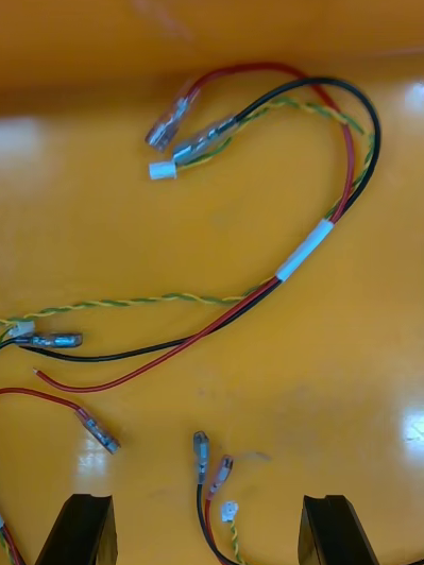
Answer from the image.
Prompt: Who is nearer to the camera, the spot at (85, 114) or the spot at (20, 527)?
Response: the spot at (85, 114)

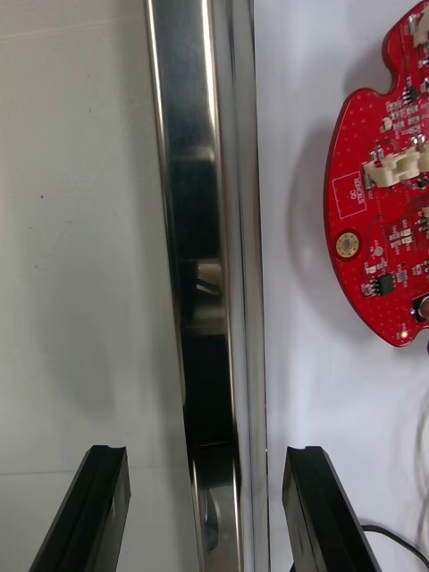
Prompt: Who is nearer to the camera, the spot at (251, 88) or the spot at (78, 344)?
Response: the spot at (251, 88)

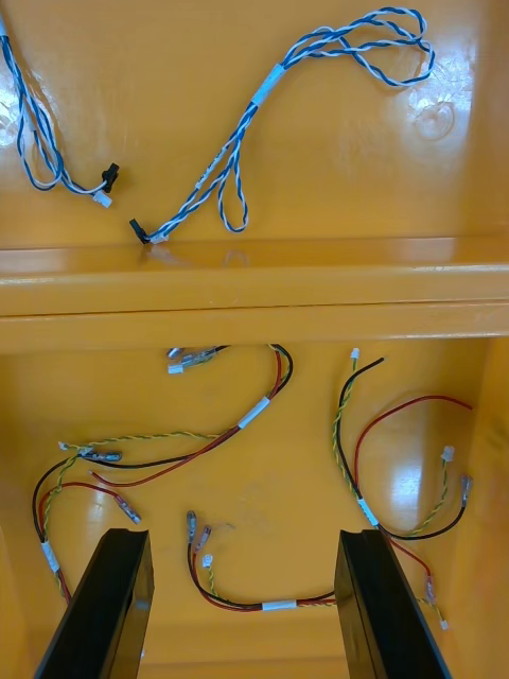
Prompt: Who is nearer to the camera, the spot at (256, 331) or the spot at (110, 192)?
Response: the spot at (256, 331)

